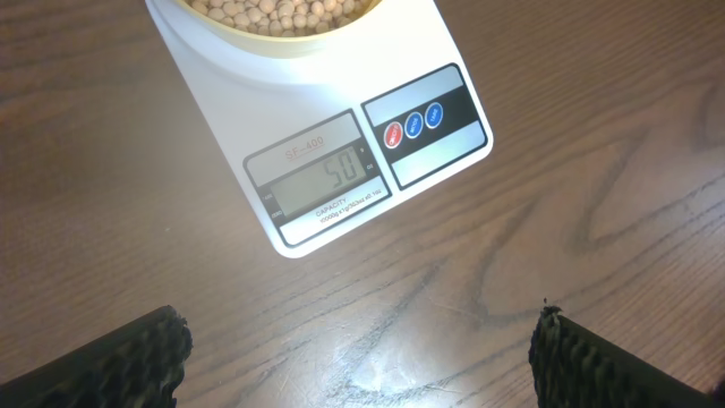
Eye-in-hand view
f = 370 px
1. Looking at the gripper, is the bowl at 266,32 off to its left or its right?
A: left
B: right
A
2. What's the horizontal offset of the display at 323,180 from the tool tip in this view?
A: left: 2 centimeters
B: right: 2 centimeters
A
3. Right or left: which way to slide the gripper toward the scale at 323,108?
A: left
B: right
A
